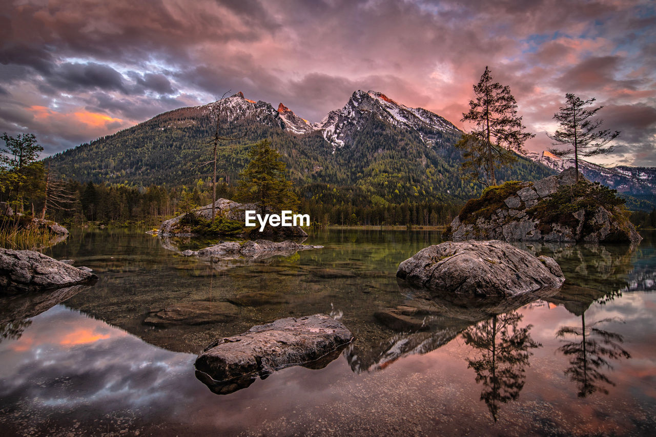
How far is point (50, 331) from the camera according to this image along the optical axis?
5609mm

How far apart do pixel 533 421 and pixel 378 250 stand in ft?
68.3

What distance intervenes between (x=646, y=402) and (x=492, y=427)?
6.78 feet

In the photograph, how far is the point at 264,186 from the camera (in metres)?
32.8

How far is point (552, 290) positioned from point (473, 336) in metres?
6.09

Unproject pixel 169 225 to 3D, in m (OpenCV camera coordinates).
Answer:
(-22.44, 1.01, 41.06)

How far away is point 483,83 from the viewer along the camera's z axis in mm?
35375

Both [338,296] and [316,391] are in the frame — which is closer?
[316,391]

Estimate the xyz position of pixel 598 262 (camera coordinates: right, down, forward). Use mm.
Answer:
(15119, 2436, 16234)

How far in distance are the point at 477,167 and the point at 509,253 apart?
100ft

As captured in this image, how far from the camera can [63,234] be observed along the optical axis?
38.9 m

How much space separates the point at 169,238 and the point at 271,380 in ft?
115

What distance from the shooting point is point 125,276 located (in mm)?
11258

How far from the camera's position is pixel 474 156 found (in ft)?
124

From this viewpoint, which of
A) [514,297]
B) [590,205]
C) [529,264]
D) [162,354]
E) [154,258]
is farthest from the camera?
[590,205]

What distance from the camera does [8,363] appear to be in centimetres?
426

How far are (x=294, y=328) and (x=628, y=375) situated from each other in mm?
5038

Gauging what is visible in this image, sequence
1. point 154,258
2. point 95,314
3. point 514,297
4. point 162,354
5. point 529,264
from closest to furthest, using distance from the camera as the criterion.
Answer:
point 162,354 → point 95,314 → point 514,297 → point 529,264 → point 154,258

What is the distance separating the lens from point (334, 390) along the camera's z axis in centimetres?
374

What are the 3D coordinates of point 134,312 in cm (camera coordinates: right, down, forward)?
(-463, 225, 693)

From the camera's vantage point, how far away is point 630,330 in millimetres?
5855

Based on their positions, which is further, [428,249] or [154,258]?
[154,258]

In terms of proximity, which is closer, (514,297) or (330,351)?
(330,351)
